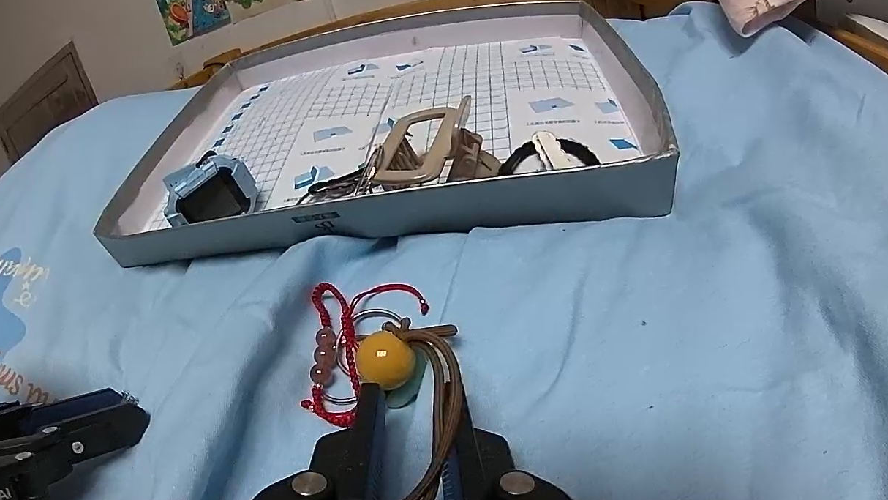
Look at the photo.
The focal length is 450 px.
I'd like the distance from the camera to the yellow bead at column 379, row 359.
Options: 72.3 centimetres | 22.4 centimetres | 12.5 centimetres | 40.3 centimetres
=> 12.5 centimetres
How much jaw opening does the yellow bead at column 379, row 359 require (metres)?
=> 0.016 metres.
